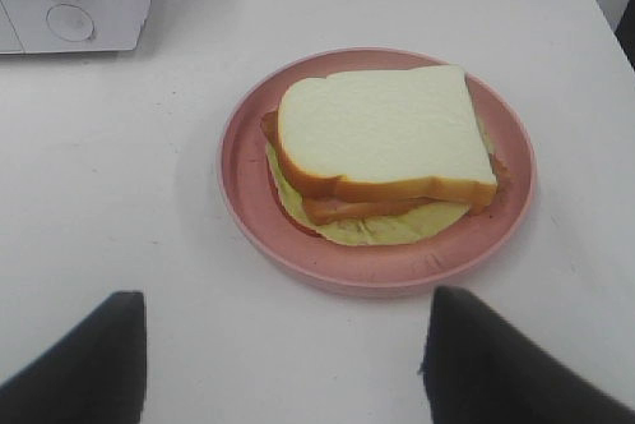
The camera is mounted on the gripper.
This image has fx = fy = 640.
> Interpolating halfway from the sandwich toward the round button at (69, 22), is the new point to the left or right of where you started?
Left.
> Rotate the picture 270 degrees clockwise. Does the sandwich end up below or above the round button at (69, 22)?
Above.
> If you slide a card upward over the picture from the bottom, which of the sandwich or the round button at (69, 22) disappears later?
The round button.
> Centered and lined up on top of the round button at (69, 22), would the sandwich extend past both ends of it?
Yes.
